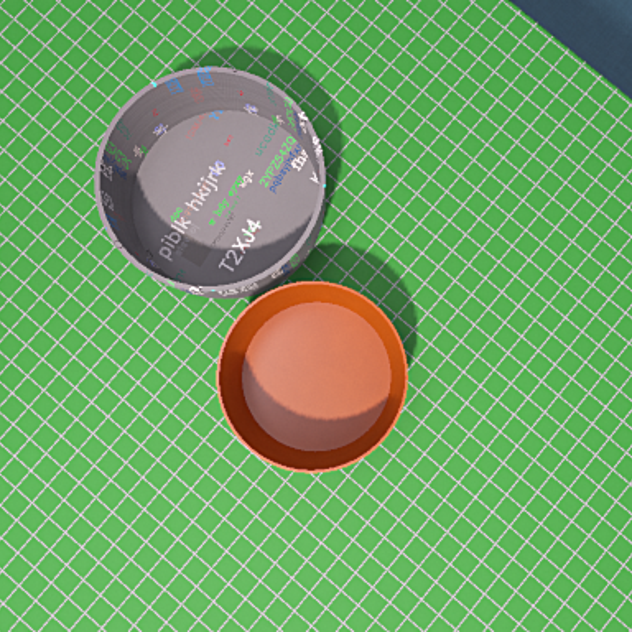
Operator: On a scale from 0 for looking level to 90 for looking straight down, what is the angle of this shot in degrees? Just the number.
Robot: 84
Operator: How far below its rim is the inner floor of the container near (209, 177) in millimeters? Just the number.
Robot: 45
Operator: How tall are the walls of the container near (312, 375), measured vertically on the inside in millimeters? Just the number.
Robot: 43
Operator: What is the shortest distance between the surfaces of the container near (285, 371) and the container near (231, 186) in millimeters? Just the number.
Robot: 7
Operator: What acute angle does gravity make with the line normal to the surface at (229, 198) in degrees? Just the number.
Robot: 0
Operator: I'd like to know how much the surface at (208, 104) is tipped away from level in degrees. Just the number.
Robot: 85
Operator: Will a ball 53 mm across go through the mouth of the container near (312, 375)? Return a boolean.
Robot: true
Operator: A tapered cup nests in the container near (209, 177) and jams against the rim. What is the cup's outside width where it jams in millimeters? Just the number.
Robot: 107
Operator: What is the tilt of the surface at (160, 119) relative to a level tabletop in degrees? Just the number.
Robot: 87
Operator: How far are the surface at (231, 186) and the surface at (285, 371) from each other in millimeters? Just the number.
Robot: 107
